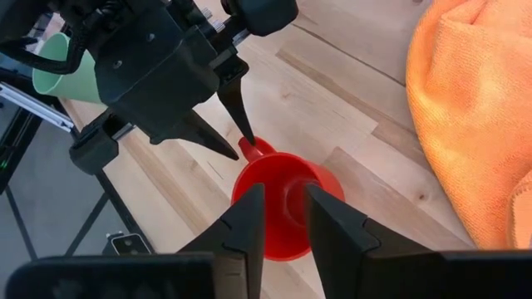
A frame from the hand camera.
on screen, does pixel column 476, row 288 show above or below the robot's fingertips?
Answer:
below
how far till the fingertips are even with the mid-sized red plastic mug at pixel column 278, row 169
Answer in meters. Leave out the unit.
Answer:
0.136
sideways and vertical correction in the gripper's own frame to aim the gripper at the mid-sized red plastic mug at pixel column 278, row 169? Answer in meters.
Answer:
0.001 to the right, then 0.051 down
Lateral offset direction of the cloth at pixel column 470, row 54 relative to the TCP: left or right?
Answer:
right
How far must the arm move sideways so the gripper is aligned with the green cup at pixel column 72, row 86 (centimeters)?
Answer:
26.7 to the left
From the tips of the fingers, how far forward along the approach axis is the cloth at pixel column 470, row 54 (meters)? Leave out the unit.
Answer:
0.122
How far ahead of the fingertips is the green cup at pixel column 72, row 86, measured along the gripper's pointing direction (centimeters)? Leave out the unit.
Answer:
26.9
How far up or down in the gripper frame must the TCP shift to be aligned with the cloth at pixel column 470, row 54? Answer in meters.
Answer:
0.052 up
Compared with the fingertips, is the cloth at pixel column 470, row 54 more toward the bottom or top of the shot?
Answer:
top
